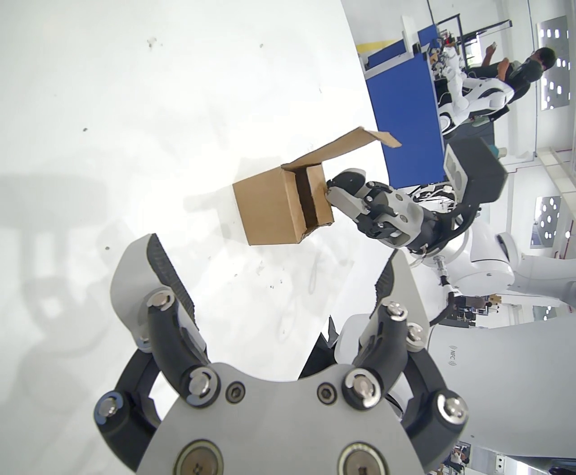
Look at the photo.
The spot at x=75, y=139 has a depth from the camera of 15 cm.
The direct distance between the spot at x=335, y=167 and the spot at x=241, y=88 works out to 26 cm.
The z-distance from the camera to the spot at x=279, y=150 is 33 cm.
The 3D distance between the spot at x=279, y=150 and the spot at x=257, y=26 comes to 18 cm.
